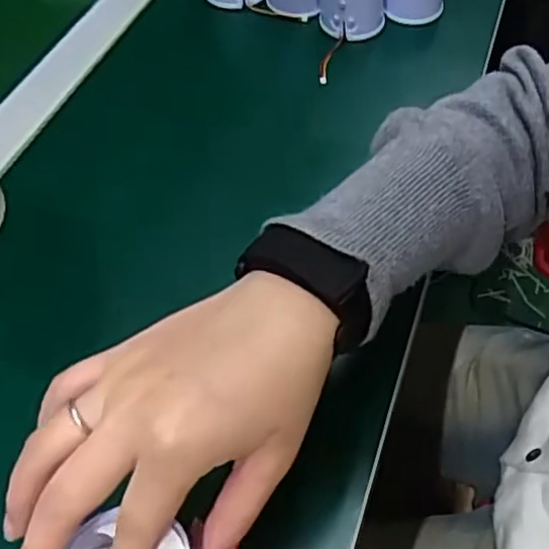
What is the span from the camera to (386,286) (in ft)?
0.91

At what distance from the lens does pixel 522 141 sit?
0.31m

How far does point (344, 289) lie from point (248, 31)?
390 millimetres

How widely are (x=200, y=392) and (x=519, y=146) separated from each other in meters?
0.19

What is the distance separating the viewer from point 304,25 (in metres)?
0.58

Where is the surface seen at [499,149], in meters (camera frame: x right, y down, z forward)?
(0.113, -0.063, 0.311)

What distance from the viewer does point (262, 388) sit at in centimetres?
24.9

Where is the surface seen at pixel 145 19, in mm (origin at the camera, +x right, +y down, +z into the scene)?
(-95, -203, 562)

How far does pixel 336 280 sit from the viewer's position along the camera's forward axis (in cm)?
26.0

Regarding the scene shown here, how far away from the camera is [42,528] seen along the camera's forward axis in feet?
0.82

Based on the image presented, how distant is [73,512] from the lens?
0.815 feet

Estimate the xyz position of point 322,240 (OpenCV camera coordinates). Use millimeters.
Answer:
(21, -14, 268)

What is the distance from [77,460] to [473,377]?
0.41m

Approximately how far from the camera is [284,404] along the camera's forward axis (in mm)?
253

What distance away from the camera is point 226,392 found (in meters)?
0.24
